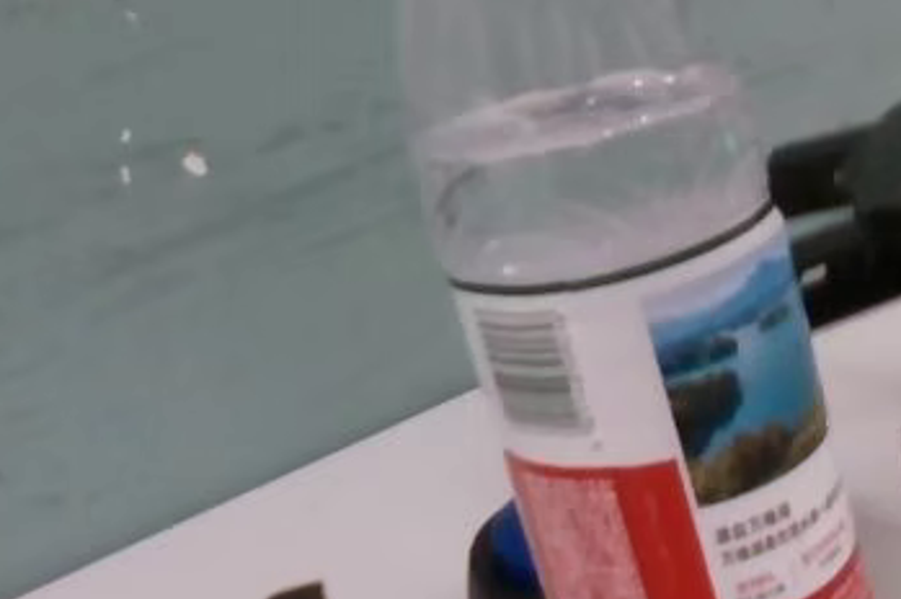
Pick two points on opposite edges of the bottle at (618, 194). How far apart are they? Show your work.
Real size ≈ 6.3 cm
Edge pixels: (433, 237), (765, 160)
Size in the image = sqrt((765 - 433)^2 + (237 - 160)^2) = 341 px
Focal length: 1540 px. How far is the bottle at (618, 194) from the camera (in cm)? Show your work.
Distance from the camera = focal length * real size / size in the image = 1540 * 6.3 / 341 = 28.5 cm
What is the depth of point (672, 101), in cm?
27.9
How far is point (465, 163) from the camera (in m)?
0.289
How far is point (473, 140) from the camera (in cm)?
28.8
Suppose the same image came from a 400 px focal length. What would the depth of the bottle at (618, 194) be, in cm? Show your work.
Distance from the camera = focal length * real size / size in the image = 400 * 6.3 / 341 = 7.4 cm
